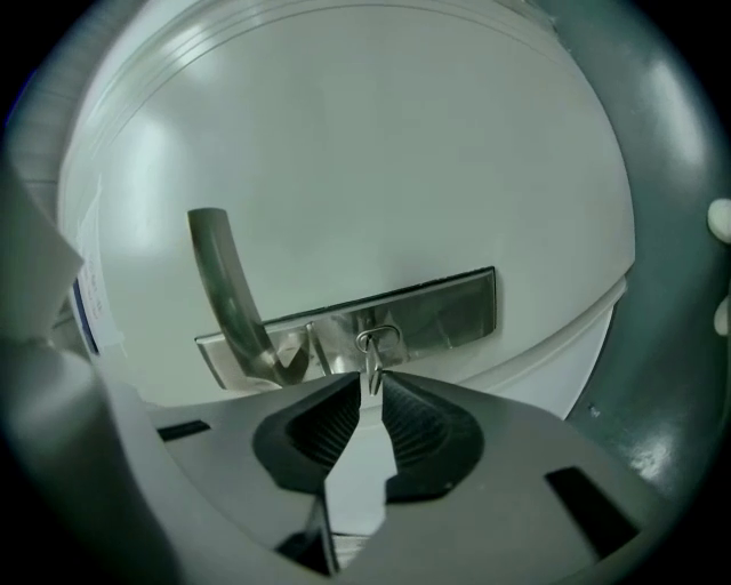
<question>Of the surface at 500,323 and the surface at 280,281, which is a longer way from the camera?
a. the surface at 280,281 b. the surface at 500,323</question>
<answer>b</answer>
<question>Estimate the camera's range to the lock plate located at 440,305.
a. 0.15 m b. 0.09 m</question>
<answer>a</answer>
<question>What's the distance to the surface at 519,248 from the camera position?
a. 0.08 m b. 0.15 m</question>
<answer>b</answer>
